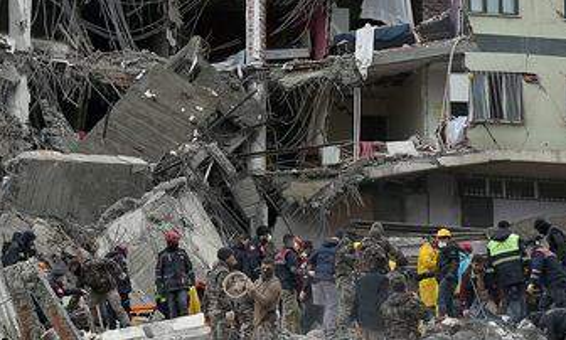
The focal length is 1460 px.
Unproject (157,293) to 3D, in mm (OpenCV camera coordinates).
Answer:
(-1955, 1929, 22772)

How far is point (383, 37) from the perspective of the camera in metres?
35.1

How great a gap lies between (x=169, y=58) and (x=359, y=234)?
7.89 m

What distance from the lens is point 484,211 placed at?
1409 inches

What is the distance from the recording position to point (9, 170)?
28.9m

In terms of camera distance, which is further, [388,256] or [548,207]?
[548,207]

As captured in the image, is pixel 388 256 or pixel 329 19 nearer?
pixel 388 256

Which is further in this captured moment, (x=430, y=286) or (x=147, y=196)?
(x=147, y=196)

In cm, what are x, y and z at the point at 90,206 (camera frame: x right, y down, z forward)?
(-382, 72, 2885)

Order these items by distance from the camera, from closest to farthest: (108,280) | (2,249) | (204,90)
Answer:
(108,280), (2,249), (204,90)

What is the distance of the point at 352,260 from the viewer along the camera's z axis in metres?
20.5

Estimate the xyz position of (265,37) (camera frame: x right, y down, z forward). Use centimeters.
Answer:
(-45, -334, 3689)

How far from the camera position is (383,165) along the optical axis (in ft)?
112

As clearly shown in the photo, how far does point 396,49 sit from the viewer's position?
114ft

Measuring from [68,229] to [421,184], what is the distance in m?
10.5

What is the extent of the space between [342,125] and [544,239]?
15780 mm

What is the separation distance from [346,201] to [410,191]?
6.34ft

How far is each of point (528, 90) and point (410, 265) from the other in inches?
433

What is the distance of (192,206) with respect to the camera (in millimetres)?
29197

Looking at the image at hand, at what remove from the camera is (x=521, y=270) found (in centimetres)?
2082

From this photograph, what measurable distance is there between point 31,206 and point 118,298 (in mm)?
6735

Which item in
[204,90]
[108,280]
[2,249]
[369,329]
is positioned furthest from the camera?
[204,90]

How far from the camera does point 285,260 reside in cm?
2270
